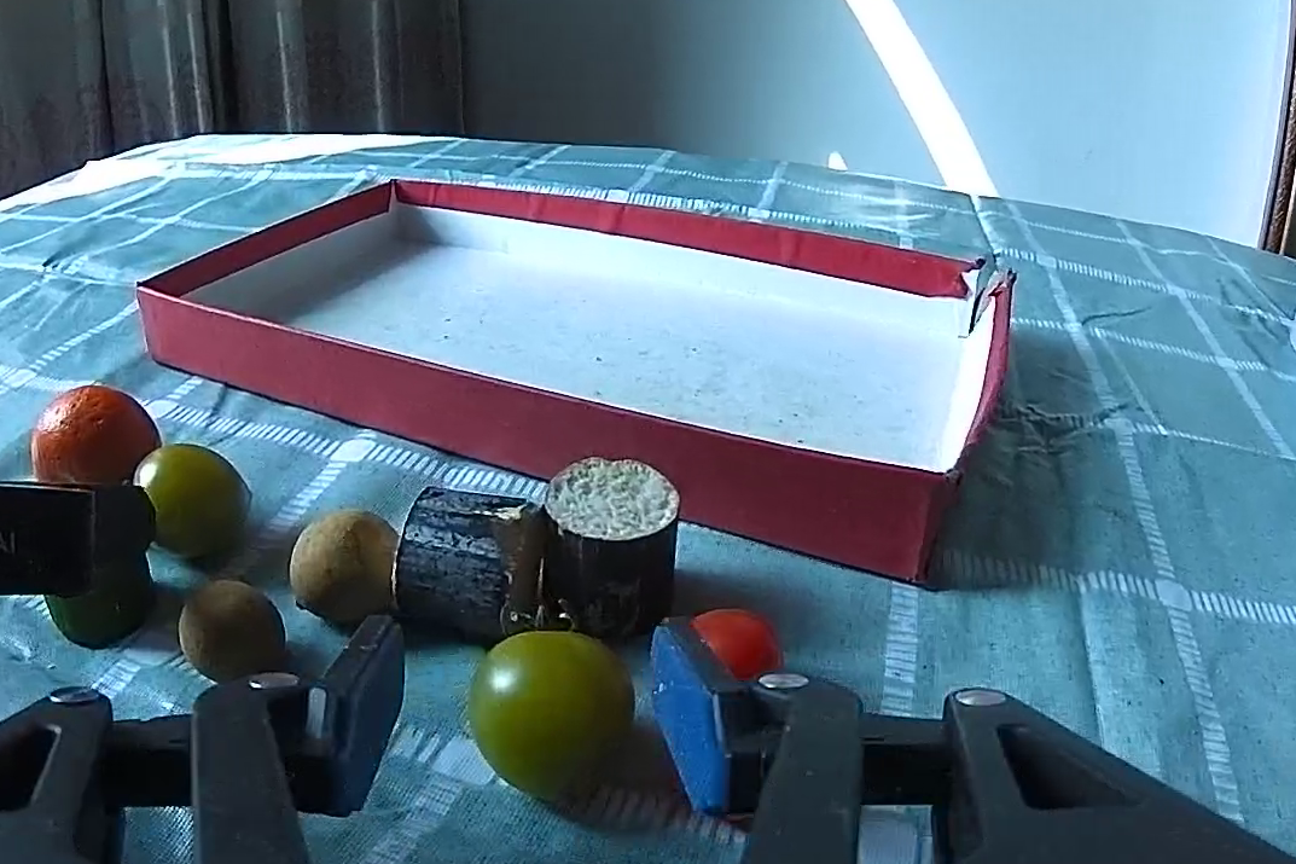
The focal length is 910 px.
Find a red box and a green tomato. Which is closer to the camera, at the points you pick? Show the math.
Red box: pixel (538, 404), depth ≈ 26.2 cm
Green tomato: pixel (552, 712), depth ≈ 16.5 cm
Depths: 16.5 < 26.2
Answer: green tomato
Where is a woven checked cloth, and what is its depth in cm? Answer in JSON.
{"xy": [1202, 561], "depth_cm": 22.7}
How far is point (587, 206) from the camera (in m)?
0.438
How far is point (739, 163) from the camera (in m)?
0.652
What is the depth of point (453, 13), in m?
1.348
